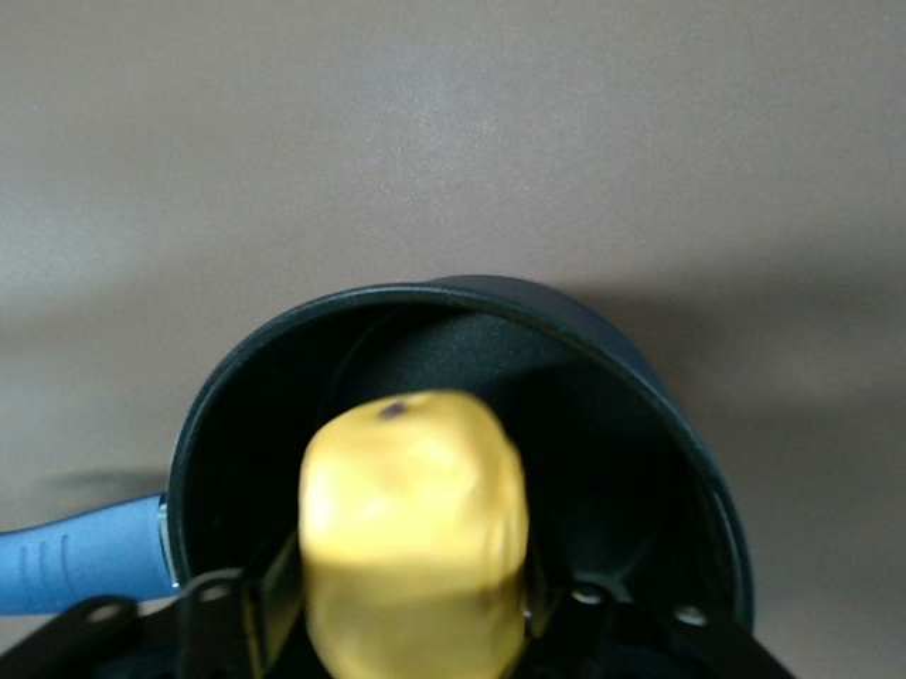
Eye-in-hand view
Relative to the gripper, how far over to the left or right is the handle seen at (64, 562)? Roughly is fine.
It comes to 12 cm left.
Compute the depth of the handle seen at (64, 562) in camera coordinates. Roughly is fine.
About 18 cm from the camera.
